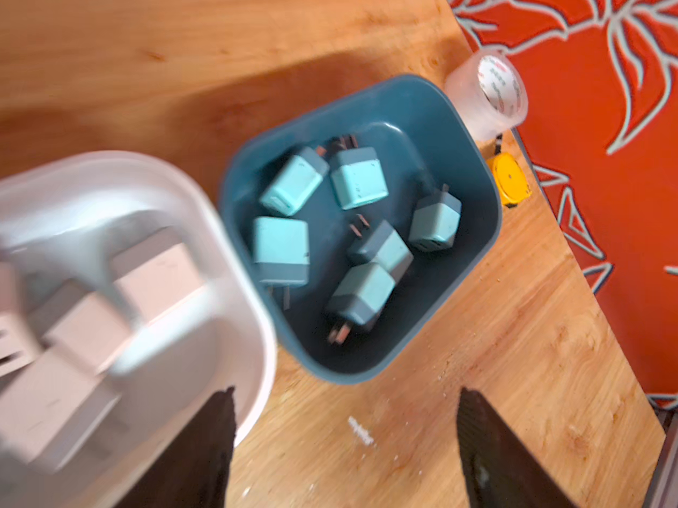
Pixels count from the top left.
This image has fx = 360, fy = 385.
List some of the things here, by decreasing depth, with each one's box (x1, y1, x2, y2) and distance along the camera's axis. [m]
1. clear tape roll: [444, 47, 528, 141], 0.444 m
2. yellow tape measure: [487, 153, 532, 207], 0.438 m
3. dark blue plastic bin: [219, 75, 502, 384], 0.382 m

